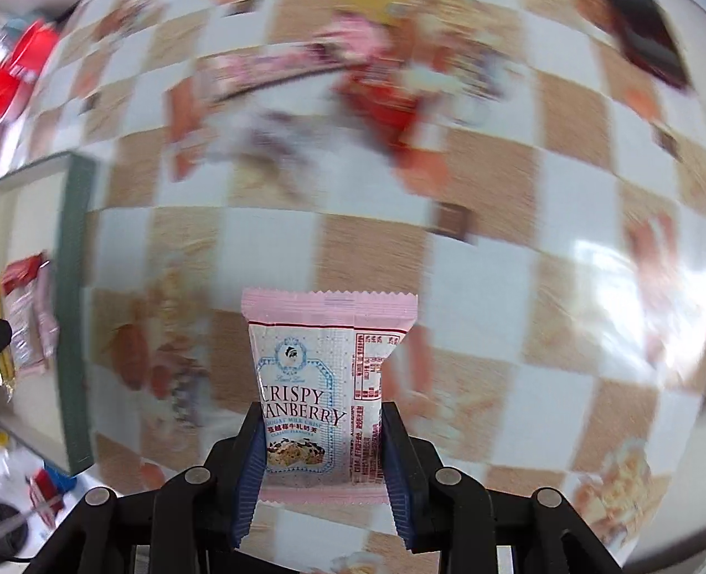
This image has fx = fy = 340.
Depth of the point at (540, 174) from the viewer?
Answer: I'd say 18.6 centimeters.
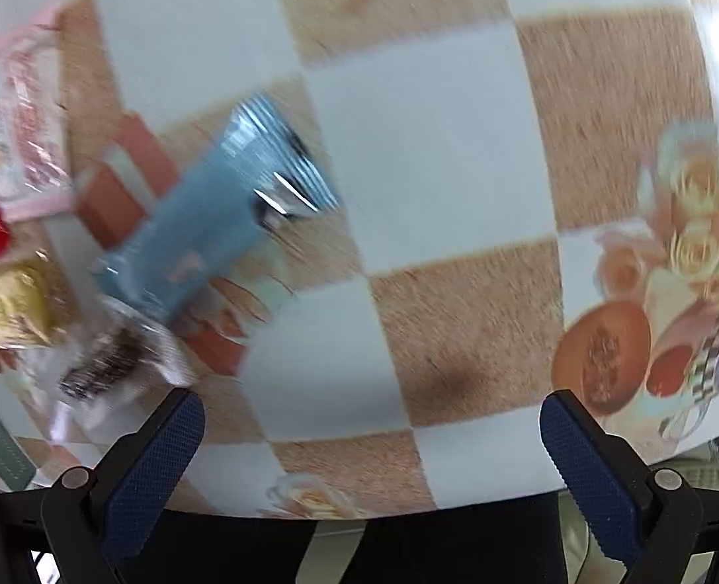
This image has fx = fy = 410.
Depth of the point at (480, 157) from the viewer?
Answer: I'd say 10.9 centimeters.
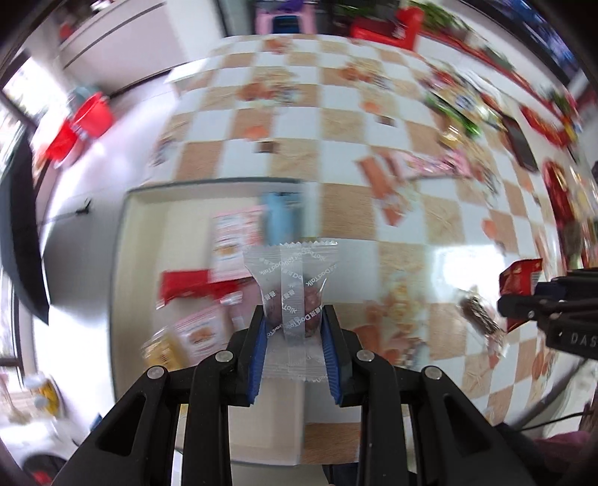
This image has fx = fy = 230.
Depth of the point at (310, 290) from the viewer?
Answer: I'd say 10.8 centimeters.
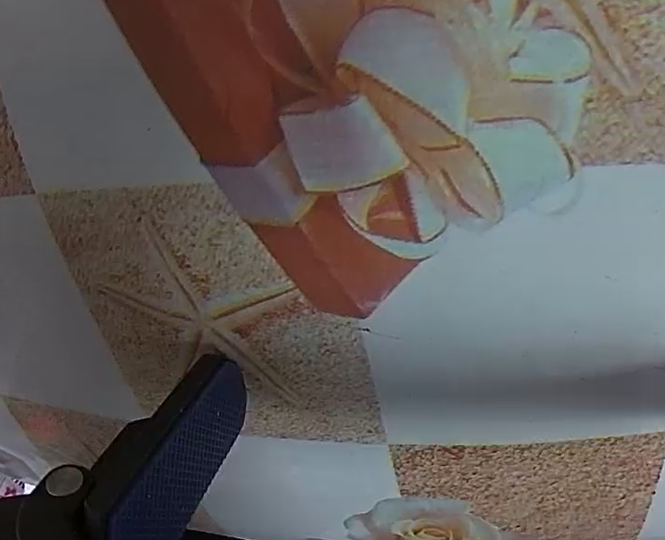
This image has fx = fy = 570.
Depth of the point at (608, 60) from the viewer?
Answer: I'd say 6.6 centimeters.
